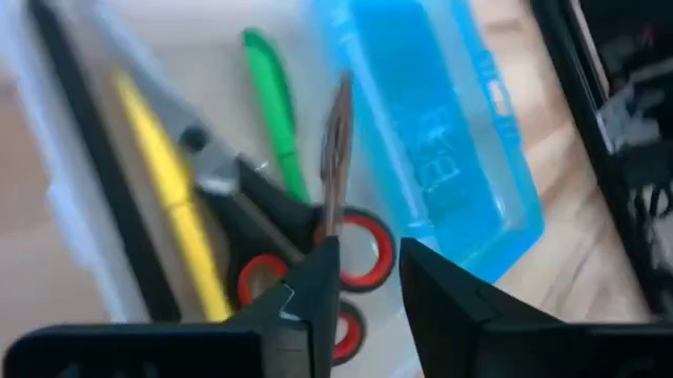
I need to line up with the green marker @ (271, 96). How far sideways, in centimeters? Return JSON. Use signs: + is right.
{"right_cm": -4.7}
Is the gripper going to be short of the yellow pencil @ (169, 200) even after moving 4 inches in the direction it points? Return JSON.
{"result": false}
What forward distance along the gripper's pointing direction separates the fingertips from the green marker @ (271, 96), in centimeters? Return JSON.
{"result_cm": 9.2}
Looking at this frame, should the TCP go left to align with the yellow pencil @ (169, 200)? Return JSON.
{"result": true}
